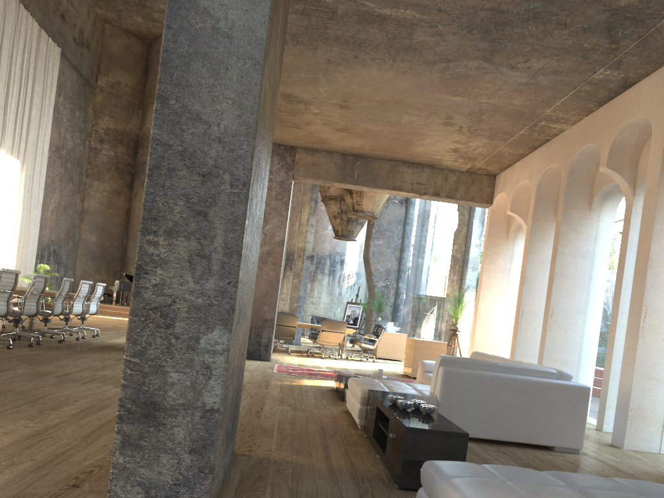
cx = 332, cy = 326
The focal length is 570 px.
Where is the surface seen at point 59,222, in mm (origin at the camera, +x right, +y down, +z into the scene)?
(-10063, -3813, 21032)

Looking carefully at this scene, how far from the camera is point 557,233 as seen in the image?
7.61 metres

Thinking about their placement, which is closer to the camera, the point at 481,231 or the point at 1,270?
the point at 1,270

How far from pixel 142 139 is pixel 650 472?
78.2ft

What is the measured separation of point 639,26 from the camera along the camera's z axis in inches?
200

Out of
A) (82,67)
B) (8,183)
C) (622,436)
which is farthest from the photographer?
(82,67)

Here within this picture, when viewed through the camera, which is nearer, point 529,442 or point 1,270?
point 529,442

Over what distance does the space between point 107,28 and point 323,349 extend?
18.5 m

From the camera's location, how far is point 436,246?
4026cm

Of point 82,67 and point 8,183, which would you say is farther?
point 82,67

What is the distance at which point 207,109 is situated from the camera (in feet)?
8.05

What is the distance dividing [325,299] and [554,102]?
17.2 m

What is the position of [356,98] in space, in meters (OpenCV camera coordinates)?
(0.33, -3.02, 7.57)

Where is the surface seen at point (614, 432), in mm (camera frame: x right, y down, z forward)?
(2867, 1084, 5785)

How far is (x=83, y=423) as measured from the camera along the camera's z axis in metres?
3.88

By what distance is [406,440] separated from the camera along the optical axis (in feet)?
10.6

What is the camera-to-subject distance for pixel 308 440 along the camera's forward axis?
4.24 m

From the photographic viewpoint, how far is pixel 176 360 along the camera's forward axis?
8.11ft

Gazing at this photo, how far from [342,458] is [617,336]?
14.4 feet

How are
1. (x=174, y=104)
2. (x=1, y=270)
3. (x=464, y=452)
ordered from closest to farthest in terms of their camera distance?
1. (x=174, y=104)
2. (x=464, y=452)
3. (x=1, y=270)

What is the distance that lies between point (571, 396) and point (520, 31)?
3459 millimetres

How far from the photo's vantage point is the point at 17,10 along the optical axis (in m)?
16.1

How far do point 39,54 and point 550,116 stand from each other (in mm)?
16764
